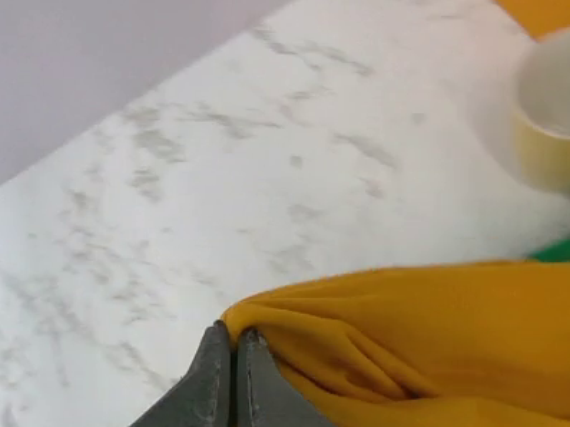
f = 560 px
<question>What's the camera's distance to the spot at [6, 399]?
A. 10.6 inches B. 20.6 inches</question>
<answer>B</answer>
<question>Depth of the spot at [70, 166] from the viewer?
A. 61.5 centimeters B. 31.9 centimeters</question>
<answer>A</answer>
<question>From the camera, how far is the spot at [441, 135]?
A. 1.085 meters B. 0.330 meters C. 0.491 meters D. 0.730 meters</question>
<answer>C</answer>
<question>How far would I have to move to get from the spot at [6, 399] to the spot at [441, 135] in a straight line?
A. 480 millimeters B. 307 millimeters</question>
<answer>A</answer>
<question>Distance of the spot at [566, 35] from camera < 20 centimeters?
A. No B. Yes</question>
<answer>A</answer>
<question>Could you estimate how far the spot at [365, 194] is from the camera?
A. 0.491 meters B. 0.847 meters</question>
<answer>A</answer>
